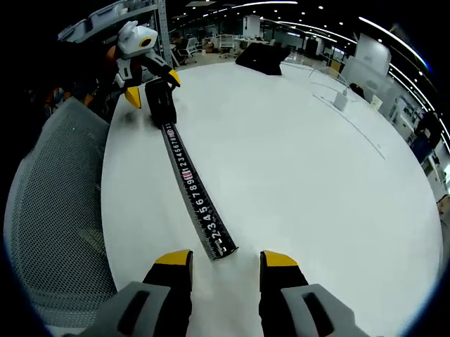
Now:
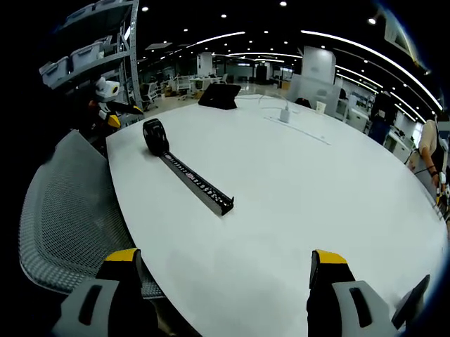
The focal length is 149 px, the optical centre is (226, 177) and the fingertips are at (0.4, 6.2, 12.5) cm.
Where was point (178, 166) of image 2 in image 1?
[176, 149]
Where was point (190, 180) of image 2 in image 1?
[179, 171]
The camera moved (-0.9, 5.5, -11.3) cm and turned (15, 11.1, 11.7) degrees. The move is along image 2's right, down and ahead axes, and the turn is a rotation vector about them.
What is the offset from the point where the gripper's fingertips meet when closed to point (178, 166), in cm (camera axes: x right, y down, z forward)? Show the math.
In image 1: (176, 149)
Lens distortion: small
Corrected for the turn = (176, 149) rotated by (-15, -11.1, -11.7) degrees = (141, 202)
Shift in x = 141 - 178 = -37 px
Pixels from centre = 141 - 226 = -85 px
Depth = (focal length * move right - pixels from centre * move ahead) / shift = (149 * (-0.9) - (-85) * (-11.3)) / (-37) = (-134.1 - 960.5) / (-37) = -1094.6 / (-37) = 29.6 cm
Right of the camera ≈ -9.8 cm
Down from the camera ≈ -2.3 cm
From the fingertips = (right, down, depth) - fingertips = (-9.8, -2.3, 29.6) - (0.4, 6.2, 12.5) = (-10.2, -8.5, 17.1) cm
Between the fingers? no
